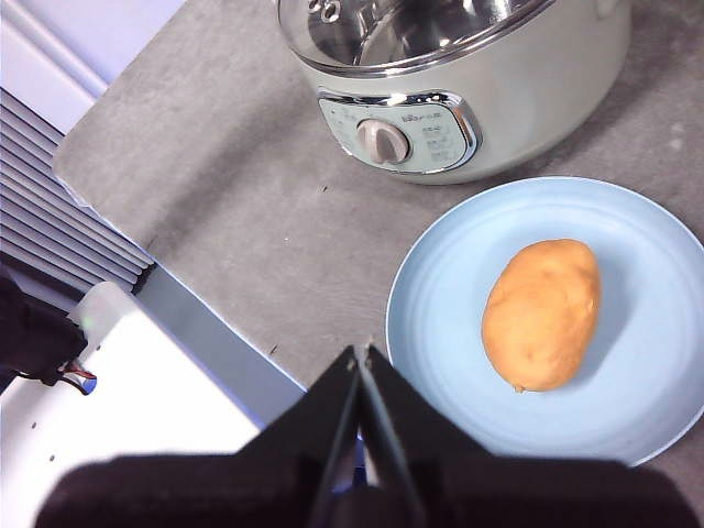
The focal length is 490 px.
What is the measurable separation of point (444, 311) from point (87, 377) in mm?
348

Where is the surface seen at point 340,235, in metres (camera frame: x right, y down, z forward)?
(-0.018, -0.023, 0.435)

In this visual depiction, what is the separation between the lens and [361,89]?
32.4 centimetres

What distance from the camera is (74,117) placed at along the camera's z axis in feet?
4.33

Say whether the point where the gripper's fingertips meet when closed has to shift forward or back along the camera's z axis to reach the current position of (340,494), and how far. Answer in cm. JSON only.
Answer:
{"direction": "back", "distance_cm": 6.0}

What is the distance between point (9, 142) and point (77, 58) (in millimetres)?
270

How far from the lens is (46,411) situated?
1.565 feet

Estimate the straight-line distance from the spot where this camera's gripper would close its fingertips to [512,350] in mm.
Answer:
170

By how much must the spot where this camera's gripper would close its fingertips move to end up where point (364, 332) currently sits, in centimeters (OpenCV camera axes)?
(0.3, 2.8, 24.9)

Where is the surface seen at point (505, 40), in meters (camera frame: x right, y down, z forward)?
(0.083, -0.127, 0.285)

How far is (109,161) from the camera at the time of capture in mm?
645

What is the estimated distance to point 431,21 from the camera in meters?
0.46

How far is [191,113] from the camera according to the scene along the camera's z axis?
0.62 metres

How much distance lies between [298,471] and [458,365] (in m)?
0.29

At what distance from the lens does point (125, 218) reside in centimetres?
57.4

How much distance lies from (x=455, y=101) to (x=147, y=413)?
35.7 centimetres

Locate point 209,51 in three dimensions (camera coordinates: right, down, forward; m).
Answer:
(-0.204, -0.286, 0.673)

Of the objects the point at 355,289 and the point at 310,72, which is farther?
the point at 355,289

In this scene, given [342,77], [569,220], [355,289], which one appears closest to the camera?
[342,77]

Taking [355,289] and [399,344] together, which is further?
[355,289]

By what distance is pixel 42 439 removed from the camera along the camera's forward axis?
464 millimetres

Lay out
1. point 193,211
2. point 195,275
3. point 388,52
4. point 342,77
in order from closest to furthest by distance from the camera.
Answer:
point 342,77, point 388,52, point 195,275, point 193,211

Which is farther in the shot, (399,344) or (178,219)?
(178,219)

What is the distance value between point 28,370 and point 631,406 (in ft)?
1.63

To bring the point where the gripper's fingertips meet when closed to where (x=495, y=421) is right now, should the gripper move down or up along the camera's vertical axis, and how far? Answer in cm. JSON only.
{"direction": "down", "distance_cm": 7.4}

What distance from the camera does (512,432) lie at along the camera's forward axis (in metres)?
0.30

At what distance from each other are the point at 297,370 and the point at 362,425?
0.29 meters
